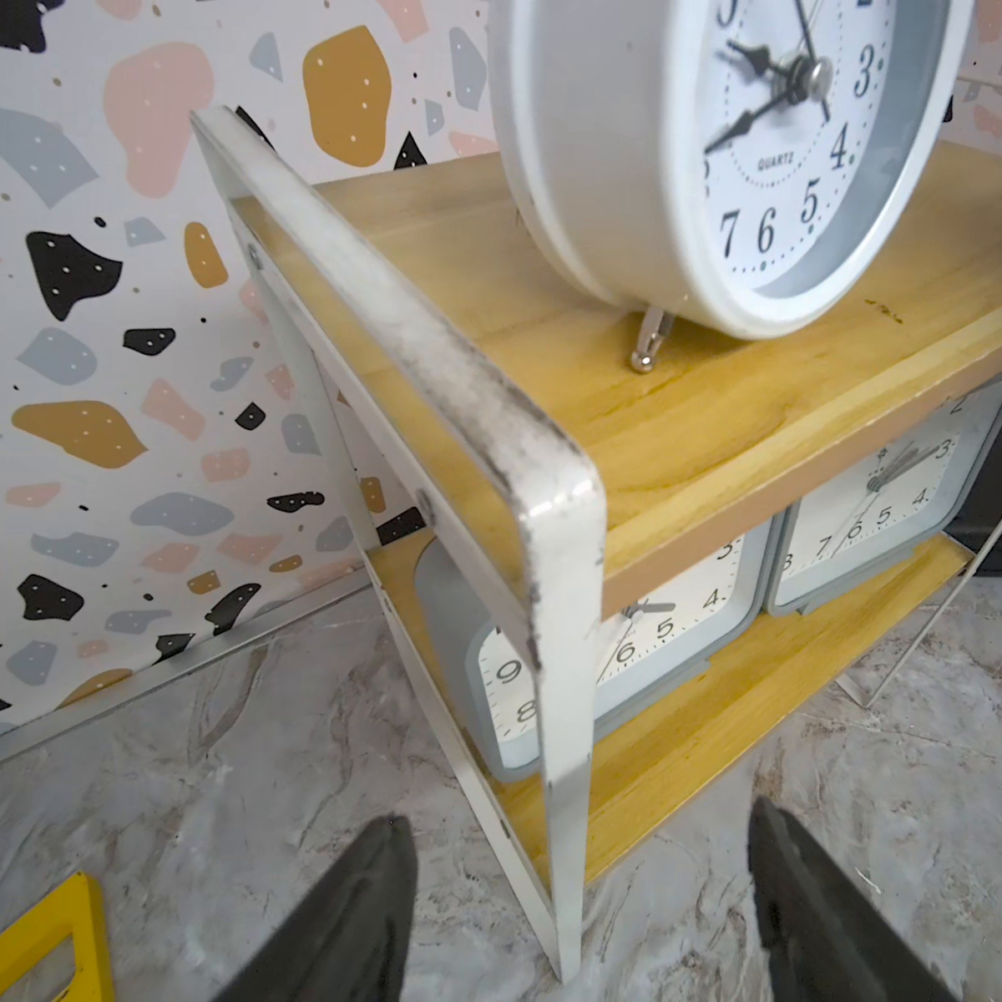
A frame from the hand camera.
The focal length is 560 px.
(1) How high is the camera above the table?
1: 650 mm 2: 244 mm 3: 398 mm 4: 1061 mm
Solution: 3
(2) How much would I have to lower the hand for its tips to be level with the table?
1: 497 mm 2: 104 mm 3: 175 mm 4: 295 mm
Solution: 4
